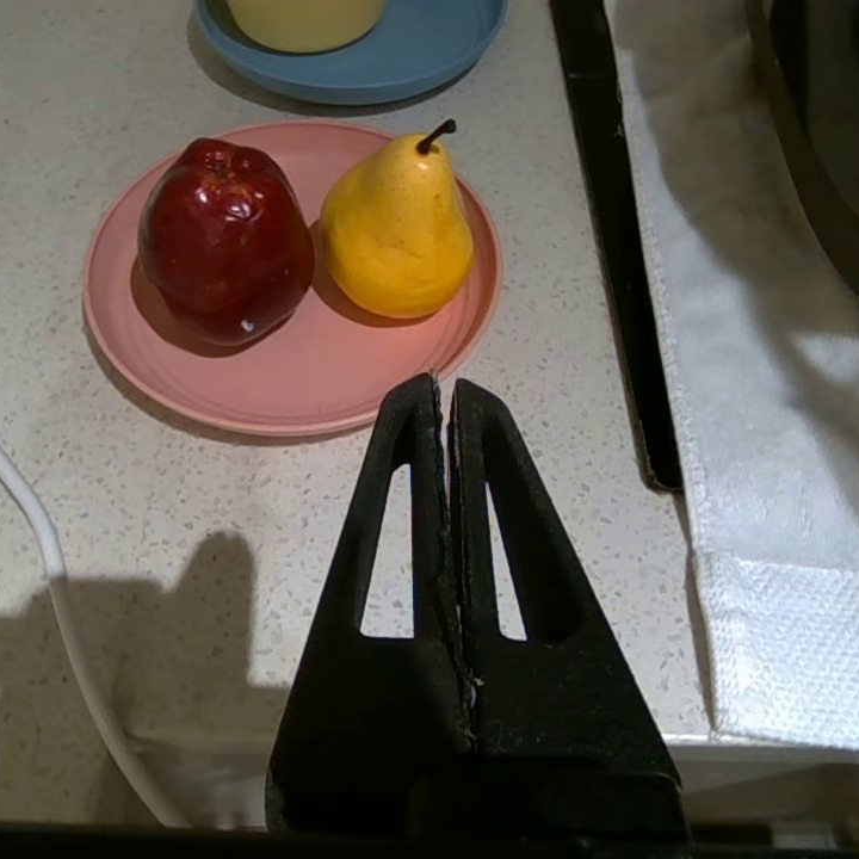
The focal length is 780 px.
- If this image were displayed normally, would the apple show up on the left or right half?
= left
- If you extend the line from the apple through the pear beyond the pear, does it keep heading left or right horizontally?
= right
